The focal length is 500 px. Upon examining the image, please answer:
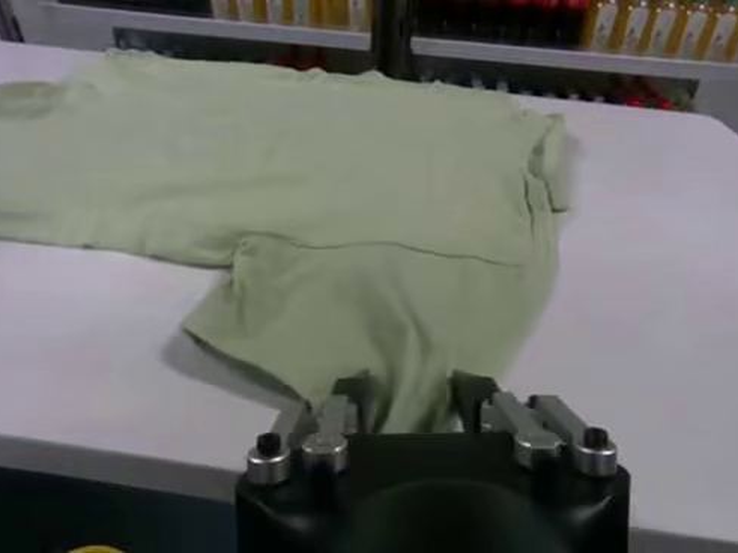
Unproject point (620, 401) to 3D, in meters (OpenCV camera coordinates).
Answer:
(0.132, 0.066, 0.252)

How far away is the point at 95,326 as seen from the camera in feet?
0.949

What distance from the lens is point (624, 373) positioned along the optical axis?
0.267 metres

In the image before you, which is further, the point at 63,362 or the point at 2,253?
the point at 2,253

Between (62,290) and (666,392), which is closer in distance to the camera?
(666,392)

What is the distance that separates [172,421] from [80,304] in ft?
0.366

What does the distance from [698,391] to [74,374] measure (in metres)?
0.329

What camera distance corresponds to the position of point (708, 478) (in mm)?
217

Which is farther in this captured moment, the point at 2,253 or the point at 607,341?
the point at 2,253

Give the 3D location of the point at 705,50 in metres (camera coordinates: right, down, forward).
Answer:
(0.840, -0.564, 1.183)

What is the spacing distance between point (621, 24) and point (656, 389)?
1235 mm

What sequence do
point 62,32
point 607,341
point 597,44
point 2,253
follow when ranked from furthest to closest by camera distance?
point 62,32
point 597,44
point 2,253
point 607,341

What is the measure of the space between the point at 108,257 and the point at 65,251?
31mm

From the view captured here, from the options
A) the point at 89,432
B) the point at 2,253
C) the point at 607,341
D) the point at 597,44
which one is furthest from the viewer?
the point at 597,44

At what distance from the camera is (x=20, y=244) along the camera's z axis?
0.349 m

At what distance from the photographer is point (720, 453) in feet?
0.748

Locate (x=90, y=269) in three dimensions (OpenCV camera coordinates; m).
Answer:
(-0.177, -0.004, 0.330)

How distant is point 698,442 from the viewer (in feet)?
0.763

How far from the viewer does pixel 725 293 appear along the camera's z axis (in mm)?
325

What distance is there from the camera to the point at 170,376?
0.859 ft

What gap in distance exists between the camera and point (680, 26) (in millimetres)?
1163

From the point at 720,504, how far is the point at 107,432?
0.279 meters

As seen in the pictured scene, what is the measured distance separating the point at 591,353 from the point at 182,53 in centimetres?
145.7
